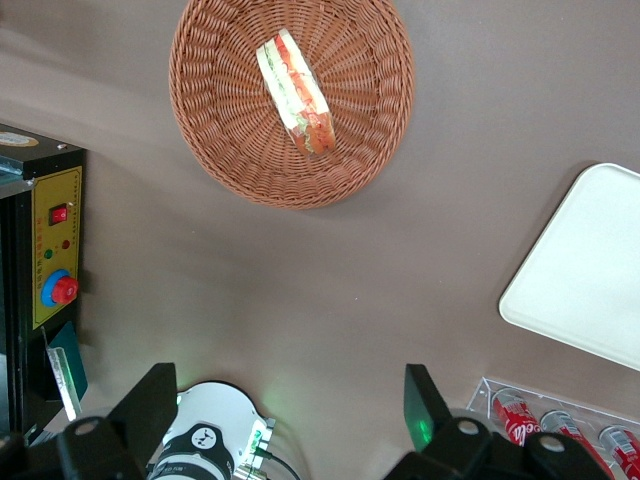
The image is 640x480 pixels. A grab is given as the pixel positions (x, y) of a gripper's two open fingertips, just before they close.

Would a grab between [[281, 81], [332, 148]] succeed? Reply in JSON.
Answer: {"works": false, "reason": "slips"}

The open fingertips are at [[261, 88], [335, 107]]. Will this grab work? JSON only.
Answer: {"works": false, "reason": "slips"}

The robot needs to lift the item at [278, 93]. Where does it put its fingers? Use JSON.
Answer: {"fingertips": [[266, 117], [331, 77]]}

